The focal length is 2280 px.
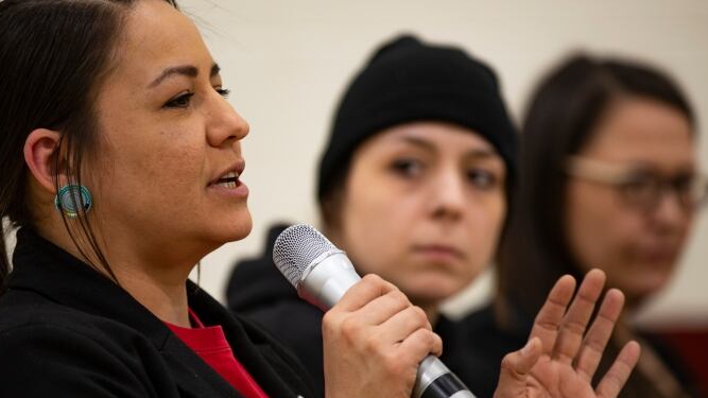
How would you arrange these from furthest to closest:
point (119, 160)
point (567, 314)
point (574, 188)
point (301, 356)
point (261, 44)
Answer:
point (261, 44), point (574, 188), point (301, 356), point (567, 314), point (119, 160)

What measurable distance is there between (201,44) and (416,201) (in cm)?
187

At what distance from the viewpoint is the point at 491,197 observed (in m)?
5.01

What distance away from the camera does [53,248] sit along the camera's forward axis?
287cm

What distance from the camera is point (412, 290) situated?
16.0 ft

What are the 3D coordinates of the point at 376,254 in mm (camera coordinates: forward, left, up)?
(4918, -48, -119)

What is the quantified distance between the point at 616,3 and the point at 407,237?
4305mm

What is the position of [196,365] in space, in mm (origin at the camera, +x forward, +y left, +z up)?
(2889, 199, -211)

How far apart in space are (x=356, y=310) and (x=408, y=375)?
0.10m

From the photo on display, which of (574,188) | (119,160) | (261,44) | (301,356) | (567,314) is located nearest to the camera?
(119,160)

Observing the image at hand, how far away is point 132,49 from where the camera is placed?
292cm

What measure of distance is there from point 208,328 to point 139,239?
25 centimetres

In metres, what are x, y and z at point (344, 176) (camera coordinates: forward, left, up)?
(5.18, 0.02, 0.05)

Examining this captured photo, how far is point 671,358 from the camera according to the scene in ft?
22.8

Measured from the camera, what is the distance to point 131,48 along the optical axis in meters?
2.92

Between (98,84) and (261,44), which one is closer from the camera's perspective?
(98,84)

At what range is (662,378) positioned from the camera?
21.6 feet

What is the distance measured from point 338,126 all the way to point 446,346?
0.57 metres

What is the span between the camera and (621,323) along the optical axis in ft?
20.8

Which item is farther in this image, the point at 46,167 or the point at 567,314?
the point at 567,314

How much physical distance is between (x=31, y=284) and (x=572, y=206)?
3.89 meters

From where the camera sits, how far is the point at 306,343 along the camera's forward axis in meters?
4.59

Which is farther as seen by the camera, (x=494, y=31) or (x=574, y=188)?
(x=494, y=31)
